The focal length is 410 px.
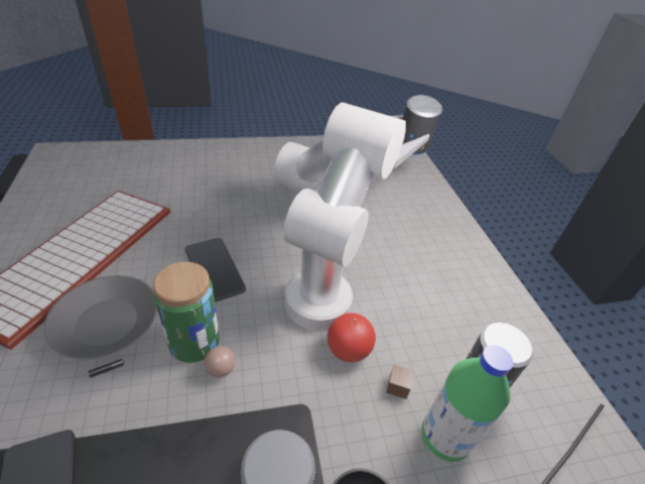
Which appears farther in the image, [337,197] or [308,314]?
[308,314]

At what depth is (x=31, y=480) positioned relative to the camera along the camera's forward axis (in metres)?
0.467

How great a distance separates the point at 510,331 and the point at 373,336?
18.2cm

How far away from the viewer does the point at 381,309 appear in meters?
0.703

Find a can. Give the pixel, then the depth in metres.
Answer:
(420, 120), 0.848 metres

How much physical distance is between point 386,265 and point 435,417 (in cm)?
32.6

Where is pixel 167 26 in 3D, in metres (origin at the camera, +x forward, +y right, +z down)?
(2.322, -0.870, -1.210)

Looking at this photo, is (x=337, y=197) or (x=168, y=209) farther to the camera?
(x=168, y=209)

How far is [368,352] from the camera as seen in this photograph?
59.2 cm

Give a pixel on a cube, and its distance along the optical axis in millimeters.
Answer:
(400, 381), 572 millimeters

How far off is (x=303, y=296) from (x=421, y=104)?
48.6cm

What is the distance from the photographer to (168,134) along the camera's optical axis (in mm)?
2370

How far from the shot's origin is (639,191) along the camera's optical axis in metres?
1.429

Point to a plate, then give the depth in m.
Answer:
(100,317), 0.640 m

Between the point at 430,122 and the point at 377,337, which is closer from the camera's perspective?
the point at 377,337

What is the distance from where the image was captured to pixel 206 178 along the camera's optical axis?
942mm

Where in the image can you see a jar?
[186,311]

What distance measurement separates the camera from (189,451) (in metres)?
0.511

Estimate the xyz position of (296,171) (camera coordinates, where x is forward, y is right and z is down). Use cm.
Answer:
(74.1, -4.6, -12.6)

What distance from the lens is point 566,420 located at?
581 mm
